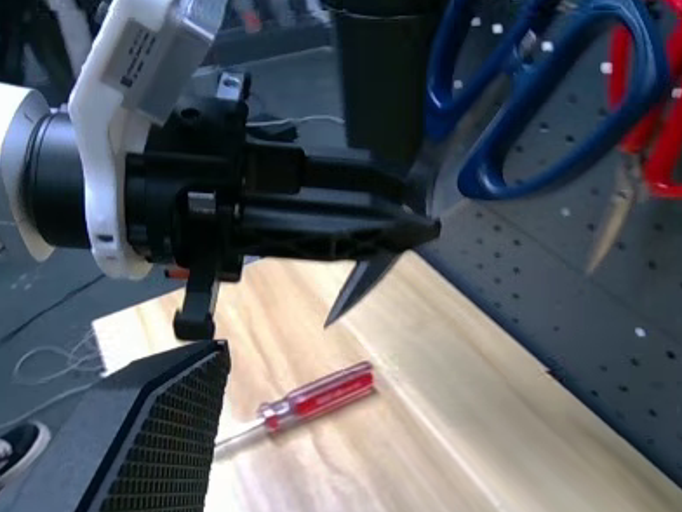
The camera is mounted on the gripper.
What distance separates point x=489, y=345 from the camera? In centimetres, please.
51.4
Checking: how far is point x=322, y=380 from my camera right now? In centimetres, please.
49.6
Estimate the distance from the camera to point x=430, y=30. In centimetres, please.
36.0
distance camera point x=661, y=147
In centimetres, please.
27.8
